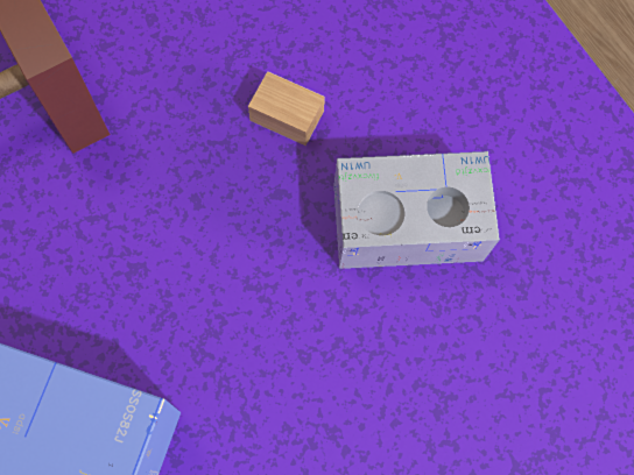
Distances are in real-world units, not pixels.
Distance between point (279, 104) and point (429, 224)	11.1 centimetres
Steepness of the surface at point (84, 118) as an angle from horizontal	90°
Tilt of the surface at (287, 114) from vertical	89°
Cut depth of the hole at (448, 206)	1.3 centimetres
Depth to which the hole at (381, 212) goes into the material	0.4 centimetres
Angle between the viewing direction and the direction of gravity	16°
